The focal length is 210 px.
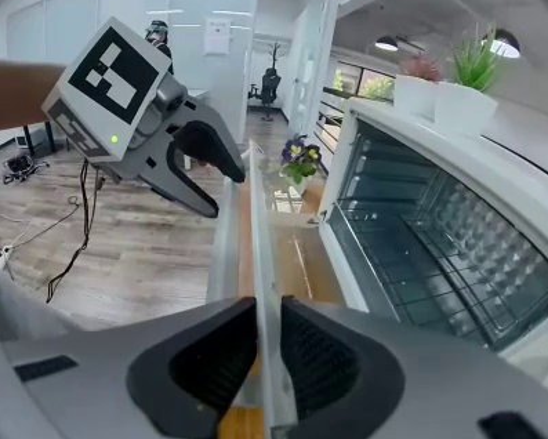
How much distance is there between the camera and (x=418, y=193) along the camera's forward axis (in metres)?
0.390

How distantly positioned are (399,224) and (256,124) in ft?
12.869

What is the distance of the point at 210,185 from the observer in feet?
6.425

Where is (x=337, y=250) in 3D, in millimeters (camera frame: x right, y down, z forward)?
(112, 56, 362)

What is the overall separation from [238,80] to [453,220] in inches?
113.79

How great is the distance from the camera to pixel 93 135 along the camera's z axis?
0.101 m

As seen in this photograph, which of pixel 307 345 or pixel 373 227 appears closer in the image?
pixel 307 345

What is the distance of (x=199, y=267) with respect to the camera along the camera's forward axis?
1233mm

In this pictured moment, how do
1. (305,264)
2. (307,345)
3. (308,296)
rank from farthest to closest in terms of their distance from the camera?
(305,264) > (308,296) > (307,345)

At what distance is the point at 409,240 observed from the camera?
40.4 centimetres

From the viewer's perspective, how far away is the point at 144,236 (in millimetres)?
1326

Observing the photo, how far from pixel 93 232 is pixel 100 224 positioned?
3.65 inches

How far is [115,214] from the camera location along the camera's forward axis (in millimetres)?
1420

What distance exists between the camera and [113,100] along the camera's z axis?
102 millimetres

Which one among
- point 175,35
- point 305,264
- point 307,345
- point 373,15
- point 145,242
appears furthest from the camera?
point 373,15

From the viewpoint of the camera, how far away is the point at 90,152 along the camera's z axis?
12.2 cm

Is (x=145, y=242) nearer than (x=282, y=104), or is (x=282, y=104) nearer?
(x=145, y=242)

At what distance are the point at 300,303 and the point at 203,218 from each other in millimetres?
1565

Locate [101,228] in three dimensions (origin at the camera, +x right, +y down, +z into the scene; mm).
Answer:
(-1281, 96, 1292)

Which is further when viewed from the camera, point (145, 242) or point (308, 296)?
point (145, 242)

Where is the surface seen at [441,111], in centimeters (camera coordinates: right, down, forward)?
(18.0, -11.1, 16.9)

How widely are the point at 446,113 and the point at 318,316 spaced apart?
0.764ft

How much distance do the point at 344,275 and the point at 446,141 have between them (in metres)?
0.245
